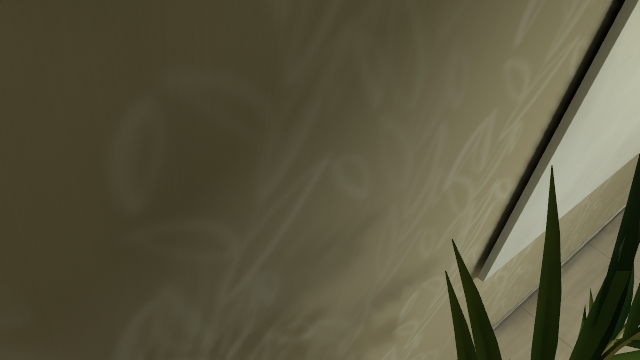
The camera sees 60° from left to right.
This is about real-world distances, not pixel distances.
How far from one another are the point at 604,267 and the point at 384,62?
240.8cm

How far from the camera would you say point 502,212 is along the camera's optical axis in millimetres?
1179

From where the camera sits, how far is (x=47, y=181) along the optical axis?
1.133 ft

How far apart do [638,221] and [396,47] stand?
0.291 m

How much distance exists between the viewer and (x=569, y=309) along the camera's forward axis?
7.597ft

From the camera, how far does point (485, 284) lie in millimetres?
1527

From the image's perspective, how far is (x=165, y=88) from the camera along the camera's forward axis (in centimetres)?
36.5

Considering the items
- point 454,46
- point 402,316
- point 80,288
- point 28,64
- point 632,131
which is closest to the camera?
point 28,64

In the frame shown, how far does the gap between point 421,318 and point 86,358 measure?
89.4cm

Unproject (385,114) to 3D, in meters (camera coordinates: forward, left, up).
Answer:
(0.586, -0.070, 0.070)

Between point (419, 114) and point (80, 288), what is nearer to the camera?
point (80, 288)

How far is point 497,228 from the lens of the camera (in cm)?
123.4

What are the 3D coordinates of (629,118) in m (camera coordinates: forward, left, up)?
(1.338, -0.750, 0.149)

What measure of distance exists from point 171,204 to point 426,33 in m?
0.298

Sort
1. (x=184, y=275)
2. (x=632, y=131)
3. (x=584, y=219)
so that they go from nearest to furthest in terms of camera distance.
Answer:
(x=184, y=275) → (x=632, y=131) → (x=584, y=219)

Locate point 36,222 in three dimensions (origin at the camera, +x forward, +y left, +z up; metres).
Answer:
(0.358, 0.184, -0.028)

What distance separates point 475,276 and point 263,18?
3.716 feet

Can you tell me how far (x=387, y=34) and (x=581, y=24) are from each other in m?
0.478

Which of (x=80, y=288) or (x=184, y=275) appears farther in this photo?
(x=184, y=275)

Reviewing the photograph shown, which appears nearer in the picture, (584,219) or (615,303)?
(615,303)

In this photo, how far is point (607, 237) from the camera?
267.8 cm

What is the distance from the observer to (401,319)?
1132 millimetres

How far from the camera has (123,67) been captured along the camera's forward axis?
33.4 cm
